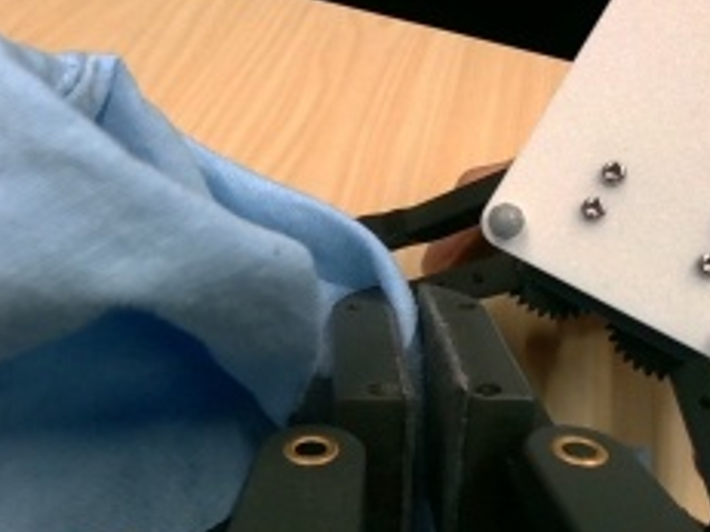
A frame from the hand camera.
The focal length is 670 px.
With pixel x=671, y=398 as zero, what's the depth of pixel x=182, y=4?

about 17.2 cm

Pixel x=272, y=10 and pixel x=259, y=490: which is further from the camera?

pixel x=272, y=10

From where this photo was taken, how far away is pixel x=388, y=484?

about 7.9 cm

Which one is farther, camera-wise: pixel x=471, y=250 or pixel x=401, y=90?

pixel x=401, y=90

